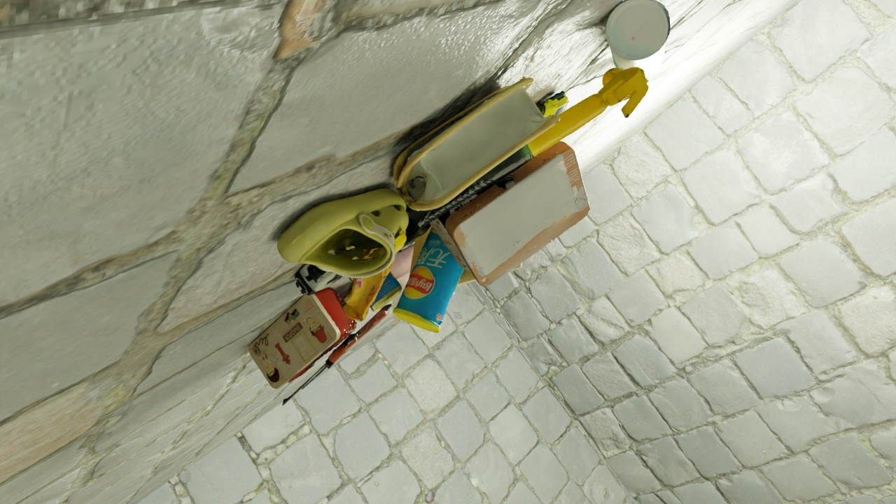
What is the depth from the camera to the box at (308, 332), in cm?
100.9
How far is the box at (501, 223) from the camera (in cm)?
80.9
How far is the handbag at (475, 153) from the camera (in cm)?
68.2
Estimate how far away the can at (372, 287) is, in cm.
93.2
